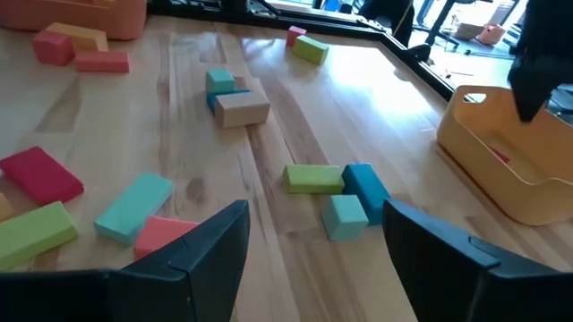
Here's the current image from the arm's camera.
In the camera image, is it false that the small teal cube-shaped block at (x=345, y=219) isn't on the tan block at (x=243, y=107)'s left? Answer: no
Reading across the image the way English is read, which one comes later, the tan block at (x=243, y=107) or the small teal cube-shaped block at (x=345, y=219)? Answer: the small teal cube-shaped block
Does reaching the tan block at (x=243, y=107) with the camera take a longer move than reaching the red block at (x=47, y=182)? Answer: yes
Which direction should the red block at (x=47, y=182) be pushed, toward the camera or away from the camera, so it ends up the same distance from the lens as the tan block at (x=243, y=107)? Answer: away from the camera
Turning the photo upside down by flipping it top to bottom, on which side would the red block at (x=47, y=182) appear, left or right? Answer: left
